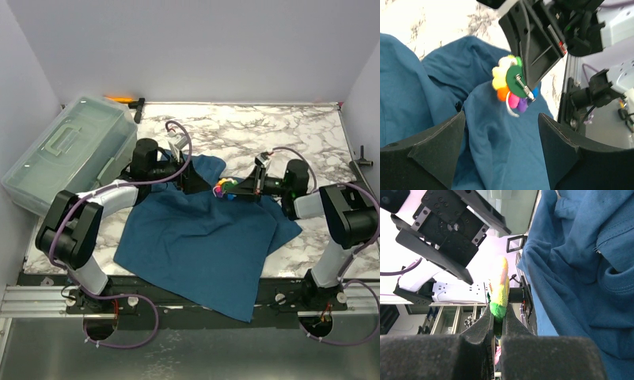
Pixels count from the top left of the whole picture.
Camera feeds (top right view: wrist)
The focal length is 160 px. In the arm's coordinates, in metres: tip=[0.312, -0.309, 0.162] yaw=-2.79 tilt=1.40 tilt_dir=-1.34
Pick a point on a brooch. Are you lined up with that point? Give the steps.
Brooch: at (513, 83)
Spot straight below the gripper: (477, 129)
Error right in the image ≈ 0.019 m
Error up in the image ≈ 0.047 m
Image right, in the arm's axes = (cos(yaw), sin(yaw)) = (cos(-2.79), sin(-2.79)) = (-0.939, -0.344)
Image up, in the arm's axes = (-sin(yaw), cos(yaw)) = (0.344, -0.939)
Move = error right × image right + error up × image up = 0.019 × (-0.939, -0.344) + 0.047 × (0.344, -0.939) = (-0.002, -0.051) m
Goal = tip + move = (0.312, -0.309) + (-0.002, -0.051) = (0.310, -0.360) m
Distance to move = √((-0.002)² + (-0.051)²) = 0.051 m
Lined up (within 0.02 m)? 0.051 ≥ 0.02, so no
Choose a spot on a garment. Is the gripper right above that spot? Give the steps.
Garment: at (499, 150)
Spot straight below the gripper: (477, 129)
Error right in the image ≈ 0.074 m
Error up in the image ≈ -0.011 m
Image right, in the arm's axes = (cos(yaw), sin(yaw)) = (cos(-2.79), sin(-2.79)) = (-0.939, -0.344)
Image up, in the arm's axes = (-sin(yaw), cos(yaw)) = (0.344, -0.939)
Move = error right × image right + error up × image up = 0.074 × (-0.939, -0.344) + (-0.011) × (0.344, -0.939) = (-0.073, -0.015) m
Goal = tip + move = (0.312, -0.309) + (-0.073, -0.015) = (0.239, -0.324) m
Distance to move = √((-0.073)² + (-0.015)²) = 0.075 m
Lined up (within 0.02 m)? 0.075 ≥ 0.02, so no
